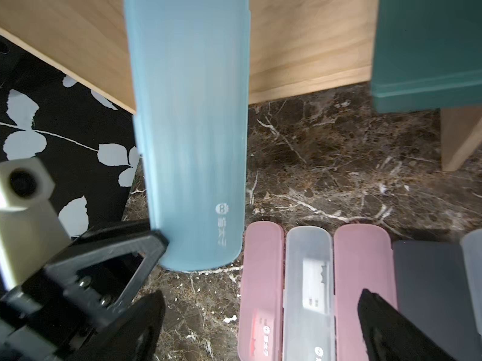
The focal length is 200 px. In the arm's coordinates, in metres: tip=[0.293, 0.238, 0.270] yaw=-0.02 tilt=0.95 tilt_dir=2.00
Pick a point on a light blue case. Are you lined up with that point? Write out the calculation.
Light blue case: pixel (189, 36)
Where the gripper would land, going straight down: (347, 279)
Gap right in the image ≈ -0.028 m
Gap up in the image ≈ 0.138 m
Image right, in the arm's axes = (cos(yaw), sin(yaw)) = (cos(-0.02), sin(-0.02)) = (1.000, -0.020)
Image up, in the arm's axes = (-sin(yaw), cos(yaw)) = (0.020, 1.000)
Move = gap right × image right + gap up × image up = -0.028 × (1.000, -0.020) + 0.138 × (0.020, 1.000) = (-0.025, 0.139) m
Target = tip + move = (0.293, 0.238) + (-0.025, 0.139) = (0.268, 0.377) m
Length of the move = √((-0.025)² + 0.139²) = 0.141 m
Lined up (within 0.02 m)? 0.141 ≥ 0.02, so no
